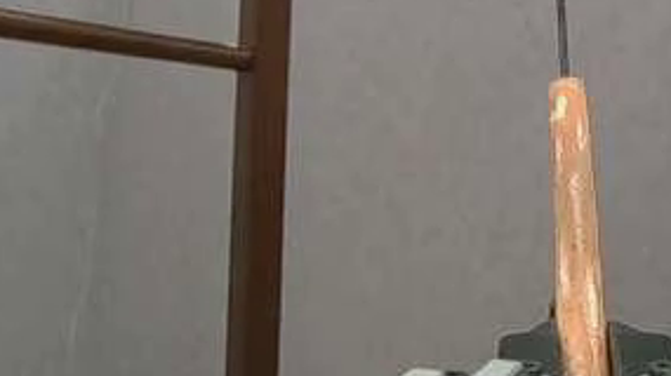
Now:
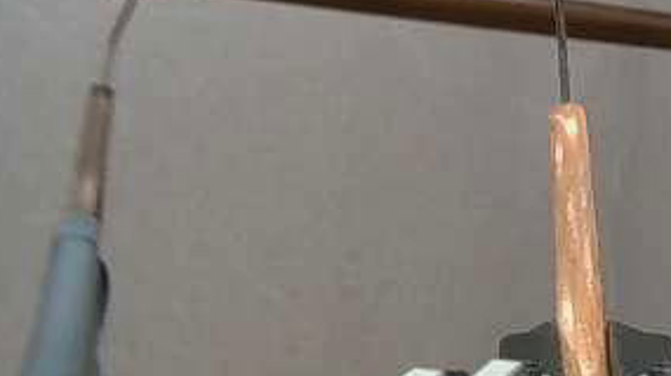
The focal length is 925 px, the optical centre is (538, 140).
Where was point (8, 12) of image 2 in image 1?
out of view
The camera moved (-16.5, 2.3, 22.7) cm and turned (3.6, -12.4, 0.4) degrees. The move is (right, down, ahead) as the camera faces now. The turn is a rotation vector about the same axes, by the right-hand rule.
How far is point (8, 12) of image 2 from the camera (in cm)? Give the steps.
Same point in image 1: out of view, so can't triangulate
Depth by eye ~ 114.6 cm
